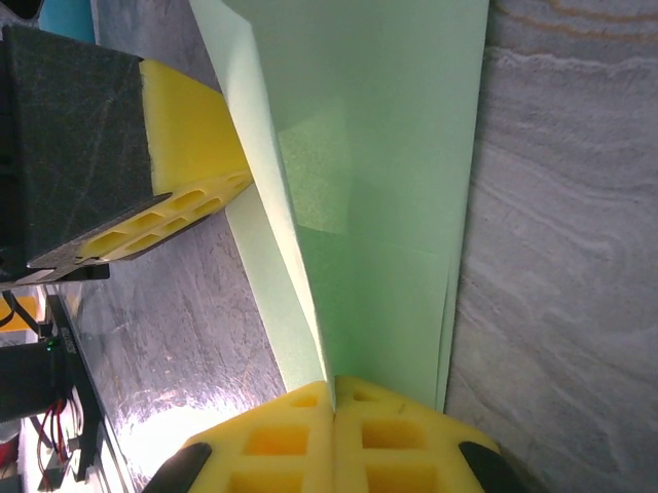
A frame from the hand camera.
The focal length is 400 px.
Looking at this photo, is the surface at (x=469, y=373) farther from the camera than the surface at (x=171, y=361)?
no
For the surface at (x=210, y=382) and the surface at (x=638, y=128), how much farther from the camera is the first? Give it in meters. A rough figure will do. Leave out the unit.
0.10
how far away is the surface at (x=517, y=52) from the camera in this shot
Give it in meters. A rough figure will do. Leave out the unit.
0.07
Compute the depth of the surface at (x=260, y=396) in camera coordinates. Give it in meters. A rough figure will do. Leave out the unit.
0.13
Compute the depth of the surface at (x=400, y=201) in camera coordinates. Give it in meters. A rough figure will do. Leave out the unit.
0.09
